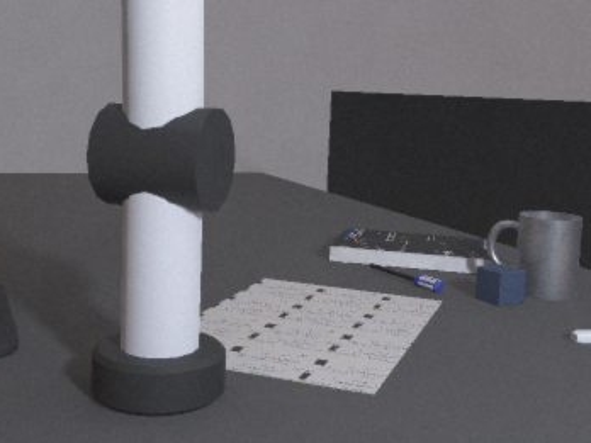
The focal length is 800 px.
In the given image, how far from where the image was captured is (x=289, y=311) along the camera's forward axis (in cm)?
80.9

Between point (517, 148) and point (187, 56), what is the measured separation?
1090 mm

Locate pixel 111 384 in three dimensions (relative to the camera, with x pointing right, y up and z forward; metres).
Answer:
(-0.124, -0.110, 0.544)

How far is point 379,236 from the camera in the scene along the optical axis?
3.692ft

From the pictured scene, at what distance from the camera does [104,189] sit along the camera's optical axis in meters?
0.54

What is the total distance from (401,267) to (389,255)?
0.02 m

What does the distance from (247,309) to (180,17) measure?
1.210 feet

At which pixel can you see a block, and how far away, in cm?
(500, 284), 85.6 cm

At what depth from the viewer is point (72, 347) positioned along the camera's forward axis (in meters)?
0.68

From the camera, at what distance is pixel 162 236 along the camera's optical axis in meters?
0.54

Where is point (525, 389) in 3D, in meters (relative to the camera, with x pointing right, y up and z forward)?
(0.178, -0.130, 0.620)

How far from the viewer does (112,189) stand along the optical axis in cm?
54.2

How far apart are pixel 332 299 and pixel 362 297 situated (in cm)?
3.6

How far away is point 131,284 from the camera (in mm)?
551

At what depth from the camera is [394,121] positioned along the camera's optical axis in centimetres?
189.2

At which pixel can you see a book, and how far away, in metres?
[410,250], 1.037 metres
